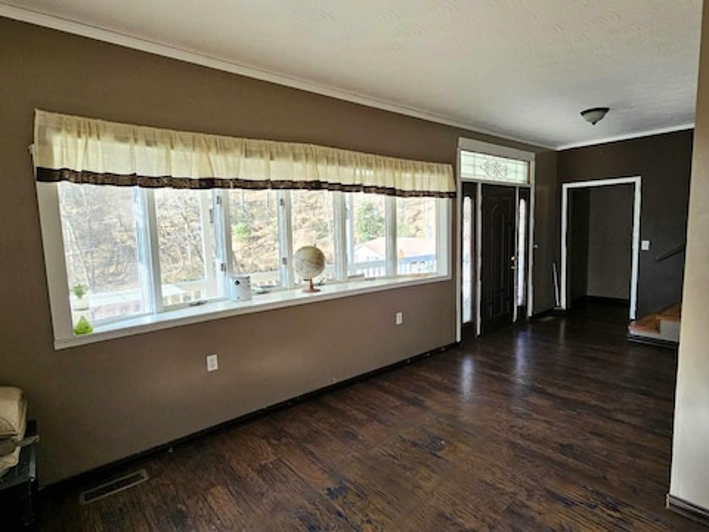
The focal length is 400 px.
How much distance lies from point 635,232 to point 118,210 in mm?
6084

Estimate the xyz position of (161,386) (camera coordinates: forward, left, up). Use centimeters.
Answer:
(273, 127, -80)

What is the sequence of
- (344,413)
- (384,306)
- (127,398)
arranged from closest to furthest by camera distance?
(127,398)
(344,413)
(384,306)

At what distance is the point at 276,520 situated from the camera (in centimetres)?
208

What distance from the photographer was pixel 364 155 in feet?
12.0

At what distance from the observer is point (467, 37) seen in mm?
2438

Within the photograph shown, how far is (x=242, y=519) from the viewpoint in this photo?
211 centimetres

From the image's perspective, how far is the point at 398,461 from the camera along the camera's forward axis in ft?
8.32

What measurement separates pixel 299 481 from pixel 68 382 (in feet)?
4.76

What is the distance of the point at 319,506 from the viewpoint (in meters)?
2.17

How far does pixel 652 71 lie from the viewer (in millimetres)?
2971

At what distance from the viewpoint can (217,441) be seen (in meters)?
2.87

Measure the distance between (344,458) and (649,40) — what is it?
130 inches

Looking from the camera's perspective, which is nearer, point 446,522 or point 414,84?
point 446,522

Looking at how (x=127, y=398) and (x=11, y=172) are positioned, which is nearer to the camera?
(x=11, y=172)

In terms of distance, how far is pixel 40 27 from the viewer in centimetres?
224

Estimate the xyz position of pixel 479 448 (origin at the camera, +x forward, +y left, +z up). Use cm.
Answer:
(263, -84, -122)

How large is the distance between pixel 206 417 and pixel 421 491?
1598mm

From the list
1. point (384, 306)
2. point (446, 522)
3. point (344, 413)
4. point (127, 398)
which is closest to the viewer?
point (446, 522)

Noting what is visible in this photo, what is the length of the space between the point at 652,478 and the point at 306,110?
347 cm

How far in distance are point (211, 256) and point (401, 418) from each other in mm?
1912

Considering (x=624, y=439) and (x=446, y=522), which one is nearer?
(x=446, y=522)

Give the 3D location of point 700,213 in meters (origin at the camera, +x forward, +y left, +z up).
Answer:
(1.83, -1.66, 0.25)
